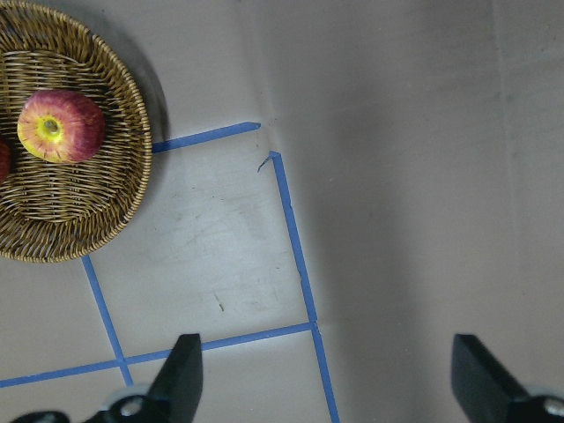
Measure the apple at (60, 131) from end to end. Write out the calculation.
Real span ≈ 6.5 cm
Edges: (60, 90), (60, 162)
Span in the image = 162 - 90 = 72 px
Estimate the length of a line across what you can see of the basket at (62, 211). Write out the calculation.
Real span ≈ 23.1 cm
Edges: (75, 20), (75, 257)
Span in the image = 257 - 20 = 237 px
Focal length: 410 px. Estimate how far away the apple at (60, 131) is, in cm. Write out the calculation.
Distance from the camera = focal length · real span / span in the image = 410 · 6.5 / 72 = 37.0 cm
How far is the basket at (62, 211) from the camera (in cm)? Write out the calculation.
Distance from the camera = focal length · real span / span in the image = 410 · 23.1 / 237 = 40.0 cm
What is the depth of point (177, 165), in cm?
43.0
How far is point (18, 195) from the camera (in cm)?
43.5
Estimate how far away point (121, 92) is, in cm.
40.2
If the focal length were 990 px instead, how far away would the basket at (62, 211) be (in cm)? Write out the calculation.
Distance from the camera = focal length · real span / span in the image = 990 · 23.1 / 237 = 96.5 cm
